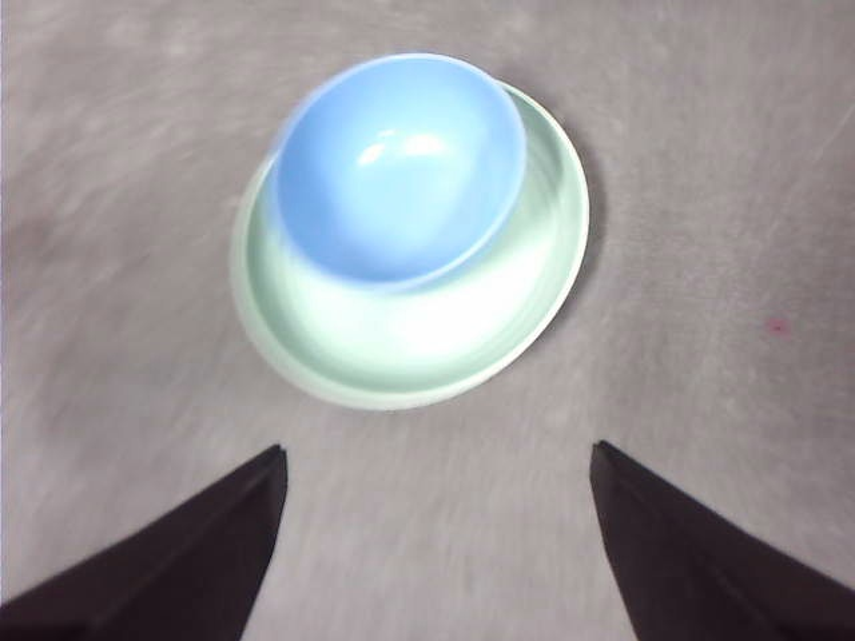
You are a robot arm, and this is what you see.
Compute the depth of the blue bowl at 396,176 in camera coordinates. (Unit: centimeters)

37.4 centimeters

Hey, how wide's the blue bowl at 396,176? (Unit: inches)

5.4 inches

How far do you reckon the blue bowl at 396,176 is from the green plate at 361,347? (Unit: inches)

4.4 inches

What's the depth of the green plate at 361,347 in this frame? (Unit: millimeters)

343 millimeters

